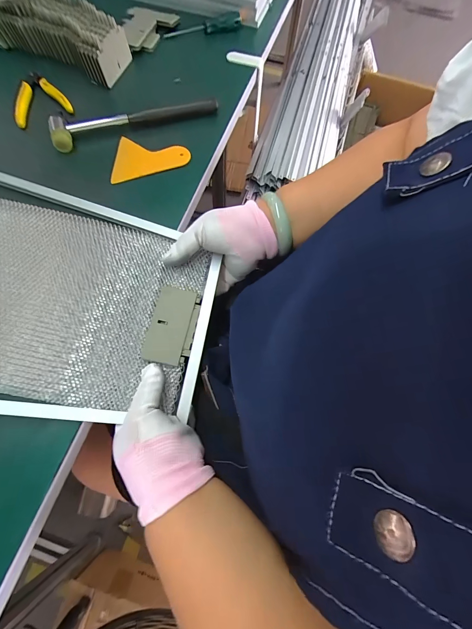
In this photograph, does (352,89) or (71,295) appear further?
(352,89)

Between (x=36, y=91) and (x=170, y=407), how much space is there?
50.8 cm

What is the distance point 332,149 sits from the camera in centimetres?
67.0

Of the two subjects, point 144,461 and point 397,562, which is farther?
point 144,461

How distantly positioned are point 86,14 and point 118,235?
370mm

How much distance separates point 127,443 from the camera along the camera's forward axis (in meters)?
0.242

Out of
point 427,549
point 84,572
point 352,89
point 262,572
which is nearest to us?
point 427,549

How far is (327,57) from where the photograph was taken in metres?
0.677

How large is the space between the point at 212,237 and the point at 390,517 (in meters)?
0.267

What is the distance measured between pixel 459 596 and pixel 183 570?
184mm

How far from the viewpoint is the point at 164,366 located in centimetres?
30.4

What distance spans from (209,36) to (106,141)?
0.296 m

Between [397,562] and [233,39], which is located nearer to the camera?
[397,562]

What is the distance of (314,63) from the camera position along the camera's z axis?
682 mm

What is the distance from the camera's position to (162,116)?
416mm

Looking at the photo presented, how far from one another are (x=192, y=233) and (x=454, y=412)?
0.271 m

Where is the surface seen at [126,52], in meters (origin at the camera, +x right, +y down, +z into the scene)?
(-0.175, -0.418, 0.460)

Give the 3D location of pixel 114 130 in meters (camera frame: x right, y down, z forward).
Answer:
(-0.172, -0.261, 0.409)

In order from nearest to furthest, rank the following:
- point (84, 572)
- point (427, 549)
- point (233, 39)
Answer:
point (427, 549) → point (233, 39) → point (84, 572)

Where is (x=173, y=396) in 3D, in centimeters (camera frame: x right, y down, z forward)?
(-6.4, 8.5, 29.8)

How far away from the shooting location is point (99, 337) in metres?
0.302

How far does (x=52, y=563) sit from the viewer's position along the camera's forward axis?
685mm

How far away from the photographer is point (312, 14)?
29.24 inches
